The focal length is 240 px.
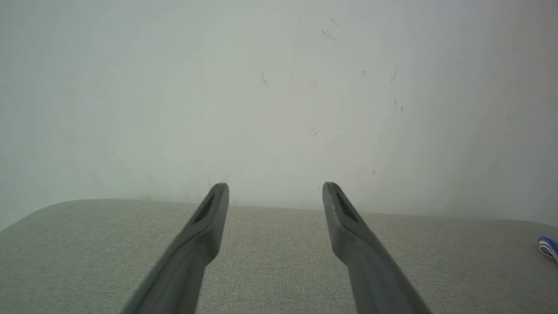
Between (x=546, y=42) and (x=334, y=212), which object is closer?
(x=334, y=212)

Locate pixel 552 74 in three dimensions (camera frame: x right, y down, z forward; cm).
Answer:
(59.9, -18.0, 47.9)

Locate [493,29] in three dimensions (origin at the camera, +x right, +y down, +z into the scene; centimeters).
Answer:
(43.0, -25.5, 45.1)

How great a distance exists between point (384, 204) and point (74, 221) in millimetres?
635

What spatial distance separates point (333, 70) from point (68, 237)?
20.71 inches

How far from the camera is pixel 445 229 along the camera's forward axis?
1.362 feet

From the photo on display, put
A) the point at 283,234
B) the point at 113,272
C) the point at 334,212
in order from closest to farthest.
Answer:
the point at 334,212 → the point at 113,272 → the point at 283,234

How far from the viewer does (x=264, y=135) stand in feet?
1.74

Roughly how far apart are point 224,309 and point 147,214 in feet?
0.82

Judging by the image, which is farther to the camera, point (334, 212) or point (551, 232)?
point (551, 232)

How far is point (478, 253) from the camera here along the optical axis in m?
0.35

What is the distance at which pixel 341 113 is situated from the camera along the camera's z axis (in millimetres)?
512

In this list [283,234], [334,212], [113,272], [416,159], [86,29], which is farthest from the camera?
[416,159]

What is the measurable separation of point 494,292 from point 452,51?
43.2 cm

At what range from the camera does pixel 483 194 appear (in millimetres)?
588

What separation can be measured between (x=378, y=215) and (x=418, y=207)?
0.22 metres

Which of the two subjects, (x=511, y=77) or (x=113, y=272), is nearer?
(x=113, y=272)

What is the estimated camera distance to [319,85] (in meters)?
0.49

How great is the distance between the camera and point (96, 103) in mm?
507

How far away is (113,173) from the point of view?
57.0 centimetres

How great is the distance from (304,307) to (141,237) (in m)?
0.25

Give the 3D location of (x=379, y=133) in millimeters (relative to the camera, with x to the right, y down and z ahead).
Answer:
(222, -51, 529)

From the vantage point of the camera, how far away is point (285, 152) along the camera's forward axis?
54.6 centimetres
